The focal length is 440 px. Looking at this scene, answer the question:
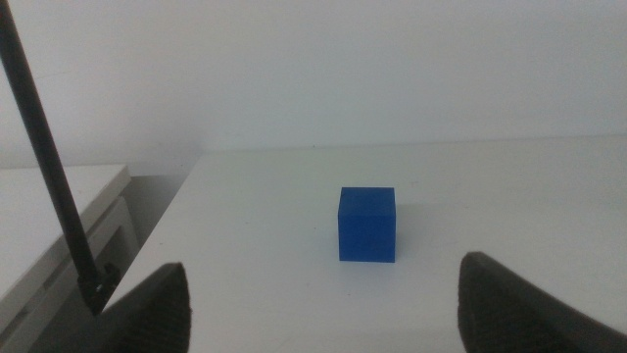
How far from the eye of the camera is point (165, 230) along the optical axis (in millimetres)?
489

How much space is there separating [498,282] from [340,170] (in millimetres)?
493

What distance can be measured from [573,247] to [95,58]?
2.018ft

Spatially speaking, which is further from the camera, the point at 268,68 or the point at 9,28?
the point at 268,68

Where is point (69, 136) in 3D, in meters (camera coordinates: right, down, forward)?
(-0.366, -0.060, 0.669)

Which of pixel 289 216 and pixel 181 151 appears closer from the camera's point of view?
pixel 289 216

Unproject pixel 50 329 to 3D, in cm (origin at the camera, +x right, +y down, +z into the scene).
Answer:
(-27.3, 16.0, 46.4)

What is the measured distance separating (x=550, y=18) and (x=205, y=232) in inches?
19.44

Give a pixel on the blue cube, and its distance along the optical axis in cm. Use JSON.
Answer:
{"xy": [367, 225], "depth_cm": 38.9}

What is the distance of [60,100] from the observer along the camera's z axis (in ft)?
2.107

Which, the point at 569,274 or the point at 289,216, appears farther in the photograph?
the point at 289,216

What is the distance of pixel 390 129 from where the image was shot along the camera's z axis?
0.639 meters

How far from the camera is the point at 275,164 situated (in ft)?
2.050

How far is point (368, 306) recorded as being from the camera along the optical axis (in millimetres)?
360

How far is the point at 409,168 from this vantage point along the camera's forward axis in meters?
0.579

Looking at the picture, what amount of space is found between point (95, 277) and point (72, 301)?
0.057m

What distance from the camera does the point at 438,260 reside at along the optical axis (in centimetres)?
40.6

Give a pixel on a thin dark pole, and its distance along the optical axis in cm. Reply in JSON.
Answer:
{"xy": [54, 168], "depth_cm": 41.6}

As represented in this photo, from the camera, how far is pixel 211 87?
62.3 cm
